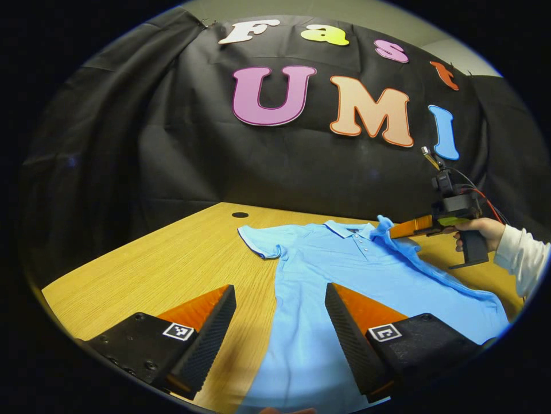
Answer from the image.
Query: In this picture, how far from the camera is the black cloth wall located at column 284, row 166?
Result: 625 mm
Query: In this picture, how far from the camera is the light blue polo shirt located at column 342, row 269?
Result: 293 mm
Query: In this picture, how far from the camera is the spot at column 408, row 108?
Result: 482 mm
